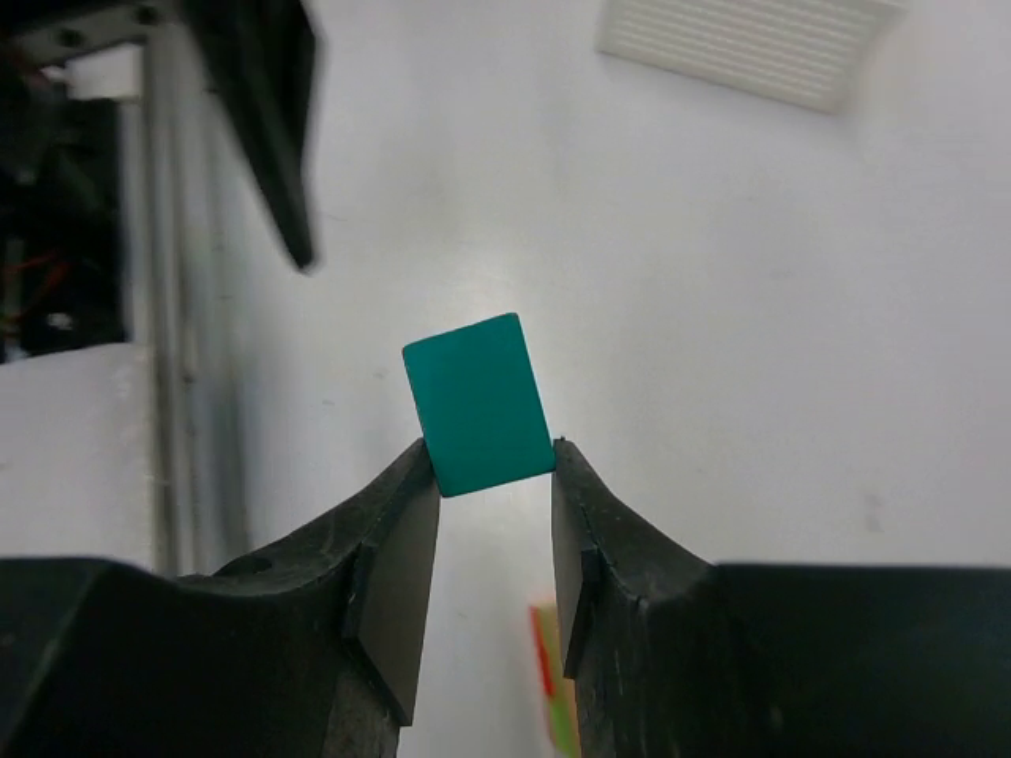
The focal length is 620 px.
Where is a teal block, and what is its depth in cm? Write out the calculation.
Position in the image: (471, 375)
Edges: (458, 328), (499, 484)
Size in pixels = sqrt((499 - 458)**2 + (484 - 328)**2) = 161 px
Real size ~ 3.4 cm
Distance = focal length * real size / size in pixels = 620 * 3.4 / 161 = 13.1 cm
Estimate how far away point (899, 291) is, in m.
0.444
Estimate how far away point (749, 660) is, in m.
0.032
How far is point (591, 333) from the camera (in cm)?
43.1
